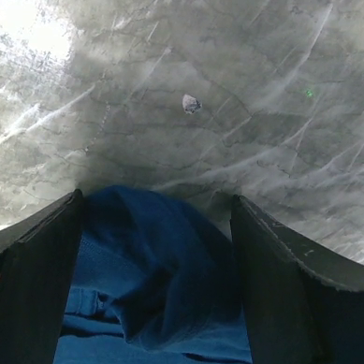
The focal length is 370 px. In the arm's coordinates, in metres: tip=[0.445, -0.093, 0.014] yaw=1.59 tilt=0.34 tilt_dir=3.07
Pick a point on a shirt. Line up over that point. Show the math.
Shirt: pixel (154, 278)
Where the gripper would land: (156, 201)
Gap right in the picture ≈ -0.001 m
Gap up in the picture ≈ -0.033 m
Picture right, in the arm's axes = (cos(yaw), sin(yaw)) = (cos(1.59), sin(1.59)) = (-0.019, 1.000)
Picture up, in the arm's axes = (-sin(yaw), cos(yaw)) = (-1.000, -0.019)
Move = gap right × picture right + gap up × picture up = -0.001 × (-0.019, 1.000) + (-0.033) × (-1.000, -0.019) = (0.033, 0.000) m
Goal = tip + move = (0.445, -0.093) + (0.033, 0.000) = (0.478, -0.093) m
Length of the move = √(0.033² + 0.000²) = 0.033 m
Lined up already (within 0.02 m)? 0.033 ≥ 0.02, so no
